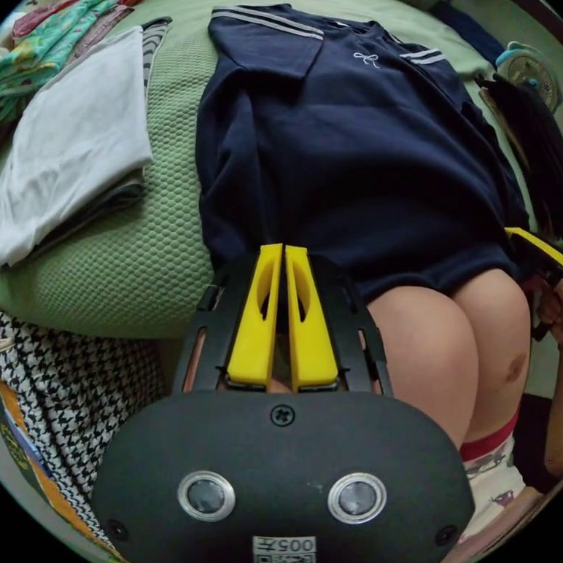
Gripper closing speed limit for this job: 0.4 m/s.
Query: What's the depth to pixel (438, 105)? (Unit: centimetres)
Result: Roughly 17.4 centimeters.
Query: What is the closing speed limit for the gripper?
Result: The gripper's closing speed limit is 0.4 m/s.
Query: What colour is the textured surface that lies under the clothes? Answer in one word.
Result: Green
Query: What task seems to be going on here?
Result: Folding clothes
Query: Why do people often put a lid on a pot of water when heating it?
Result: To make it boil faster
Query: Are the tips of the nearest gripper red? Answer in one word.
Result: No
